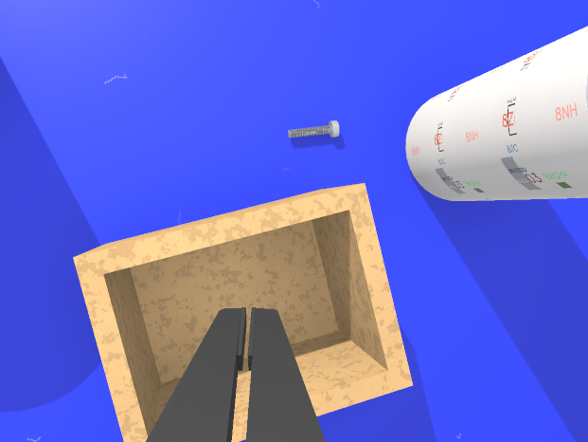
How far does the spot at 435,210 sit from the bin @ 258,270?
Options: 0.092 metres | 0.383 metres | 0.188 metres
0.092 metres
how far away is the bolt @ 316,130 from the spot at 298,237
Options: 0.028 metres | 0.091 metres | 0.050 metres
0.050 metres
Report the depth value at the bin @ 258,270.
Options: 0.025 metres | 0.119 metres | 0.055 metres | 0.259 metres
0.259 metres
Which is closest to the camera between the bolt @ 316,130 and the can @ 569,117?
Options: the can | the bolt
the can
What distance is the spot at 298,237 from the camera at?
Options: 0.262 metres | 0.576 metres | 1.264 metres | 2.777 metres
0.262 metres
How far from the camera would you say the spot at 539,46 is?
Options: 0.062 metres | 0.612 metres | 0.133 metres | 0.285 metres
0.285 metres
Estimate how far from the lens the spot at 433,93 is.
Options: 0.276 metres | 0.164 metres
0.276 metres
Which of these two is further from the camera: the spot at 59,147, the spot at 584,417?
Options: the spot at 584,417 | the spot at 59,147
the spot at 584,417
